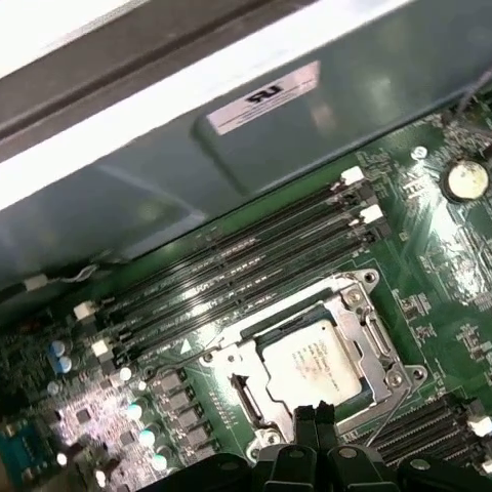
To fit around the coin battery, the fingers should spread 2.4 centimetres.
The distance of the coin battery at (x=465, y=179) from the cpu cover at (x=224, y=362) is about 15.4 centimetres.
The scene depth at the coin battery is 20.5 centimetres.
